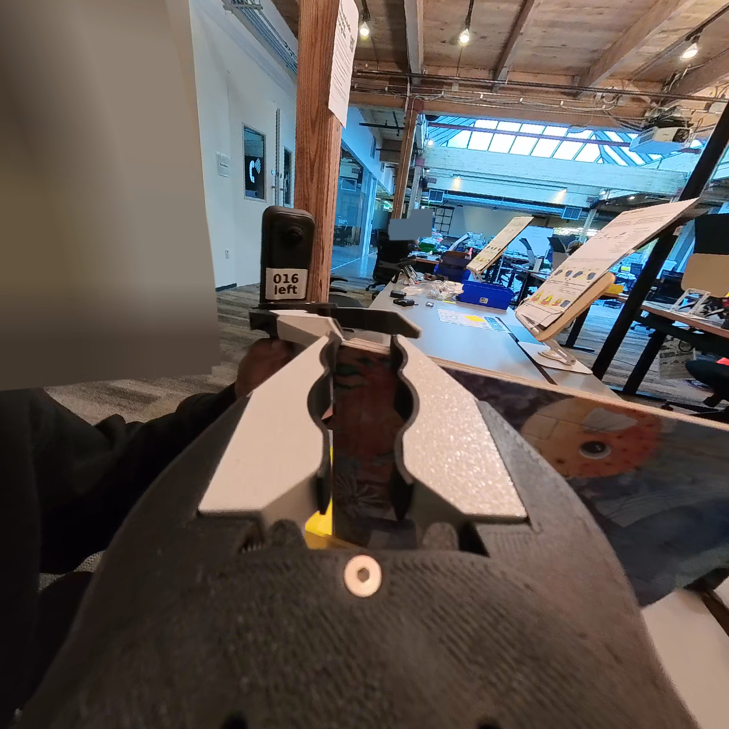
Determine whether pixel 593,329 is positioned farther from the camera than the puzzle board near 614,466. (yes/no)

Yes

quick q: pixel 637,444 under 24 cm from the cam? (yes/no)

Yes

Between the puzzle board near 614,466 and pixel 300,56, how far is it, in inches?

It's about 71.1 in.

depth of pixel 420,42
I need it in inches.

Looks like 154.9 in.

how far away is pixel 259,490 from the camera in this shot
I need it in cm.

Depth: 6.7 cm.

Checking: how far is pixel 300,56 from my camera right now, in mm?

1289 mm.

